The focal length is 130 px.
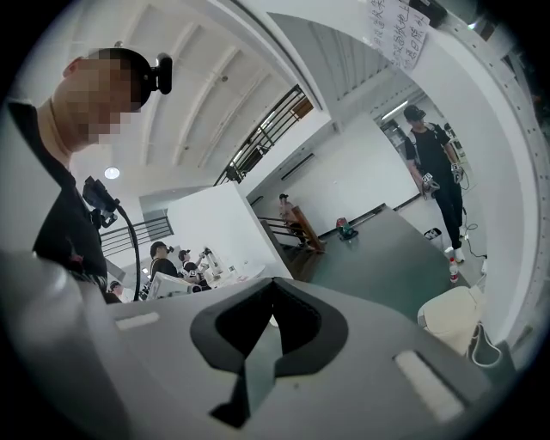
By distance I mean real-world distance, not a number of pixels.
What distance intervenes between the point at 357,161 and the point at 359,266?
282.3 cm

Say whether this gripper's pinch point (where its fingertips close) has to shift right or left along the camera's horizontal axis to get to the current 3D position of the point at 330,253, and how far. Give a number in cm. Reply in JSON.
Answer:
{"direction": "right", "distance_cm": 119.4}

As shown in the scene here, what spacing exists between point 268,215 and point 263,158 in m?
2.064

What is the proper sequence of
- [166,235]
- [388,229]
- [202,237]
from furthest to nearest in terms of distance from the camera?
[166,235] > [202,237] > [388,229]

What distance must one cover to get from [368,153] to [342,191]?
1.270 metres

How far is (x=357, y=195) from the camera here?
3231 millimetres

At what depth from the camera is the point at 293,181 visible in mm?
4010

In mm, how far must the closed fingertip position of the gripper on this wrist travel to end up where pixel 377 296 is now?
1536

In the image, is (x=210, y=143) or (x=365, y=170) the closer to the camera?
(x=365, y=170)

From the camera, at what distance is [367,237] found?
7.321 feet

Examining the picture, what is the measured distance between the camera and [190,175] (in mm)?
5344

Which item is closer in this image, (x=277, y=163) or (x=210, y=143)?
(x=277, y=163)

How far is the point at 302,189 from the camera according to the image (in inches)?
155.14

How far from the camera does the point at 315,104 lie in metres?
1.979

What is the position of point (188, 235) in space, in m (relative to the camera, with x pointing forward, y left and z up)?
(2.974, 2.252, -0.520)

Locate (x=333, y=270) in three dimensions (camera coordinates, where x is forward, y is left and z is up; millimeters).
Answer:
(1984, -962, -915)

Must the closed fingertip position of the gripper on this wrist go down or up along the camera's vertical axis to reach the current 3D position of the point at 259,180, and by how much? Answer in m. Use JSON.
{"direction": "up", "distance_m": 0.988}

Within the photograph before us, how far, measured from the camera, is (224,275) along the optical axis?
238.9 cm

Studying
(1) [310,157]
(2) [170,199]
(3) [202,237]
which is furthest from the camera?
(2) [170,199]

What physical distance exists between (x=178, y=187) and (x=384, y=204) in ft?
24.477

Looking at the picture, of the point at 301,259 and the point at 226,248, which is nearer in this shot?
the point at 226,248

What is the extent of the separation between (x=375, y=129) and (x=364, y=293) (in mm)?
3914

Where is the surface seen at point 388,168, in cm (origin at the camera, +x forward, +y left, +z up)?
(268.7, -296.6, 124.3)

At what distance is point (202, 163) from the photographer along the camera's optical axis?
221.98 inches

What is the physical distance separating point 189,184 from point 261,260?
5417 mm

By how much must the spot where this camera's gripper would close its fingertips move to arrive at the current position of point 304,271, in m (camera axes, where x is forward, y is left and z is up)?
(2.169, -0.545, -0.994)

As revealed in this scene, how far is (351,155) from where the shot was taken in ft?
10.081
